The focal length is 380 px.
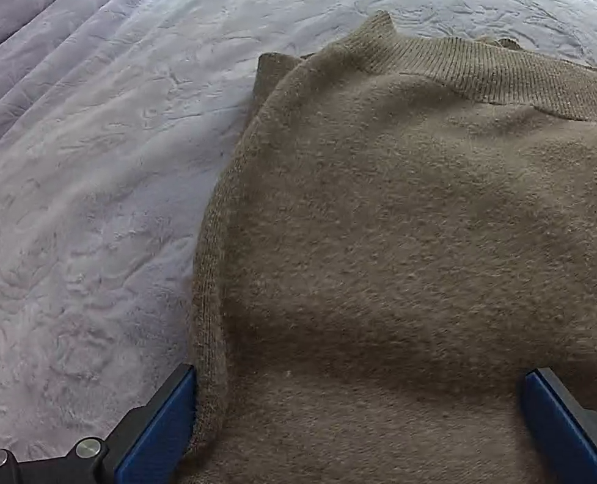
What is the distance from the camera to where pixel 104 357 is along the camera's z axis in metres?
0.127

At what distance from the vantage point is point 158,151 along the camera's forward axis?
19.9cm

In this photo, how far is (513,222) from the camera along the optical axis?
114mm

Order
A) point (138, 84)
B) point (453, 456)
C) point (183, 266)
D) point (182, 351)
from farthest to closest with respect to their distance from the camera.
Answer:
point (138, 84), point (183, 266), point (182, 351), point (453, 456)

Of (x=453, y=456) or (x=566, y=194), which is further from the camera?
(x=566, y=194)

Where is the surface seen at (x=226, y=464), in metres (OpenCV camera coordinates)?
(-0.023, 0.062, 0.092)

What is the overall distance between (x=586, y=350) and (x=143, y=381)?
0.145 m

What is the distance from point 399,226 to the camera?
0.123 meters

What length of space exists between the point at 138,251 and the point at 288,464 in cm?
10.9

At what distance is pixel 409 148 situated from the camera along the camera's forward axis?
0.142 m

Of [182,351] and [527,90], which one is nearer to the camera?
[182,351]

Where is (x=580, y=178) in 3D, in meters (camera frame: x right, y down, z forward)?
(0.113, -0.028, 0.121)

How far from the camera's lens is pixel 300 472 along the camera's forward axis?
8.7 cm

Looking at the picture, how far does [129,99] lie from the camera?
250 millimetres

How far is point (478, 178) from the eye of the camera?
127 millimetres

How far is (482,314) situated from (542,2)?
1.230 feet

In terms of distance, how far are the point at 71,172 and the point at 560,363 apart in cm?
26.4

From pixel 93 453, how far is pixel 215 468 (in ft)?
0.128

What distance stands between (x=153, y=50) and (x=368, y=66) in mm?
242

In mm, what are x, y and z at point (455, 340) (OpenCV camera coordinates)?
(43, 28, 97)

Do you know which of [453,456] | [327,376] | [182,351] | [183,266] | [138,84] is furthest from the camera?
[138,84]

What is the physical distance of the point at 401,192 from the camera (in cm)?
13.0

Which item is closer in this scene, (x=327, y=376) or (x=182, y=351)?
(x=327, y=376)
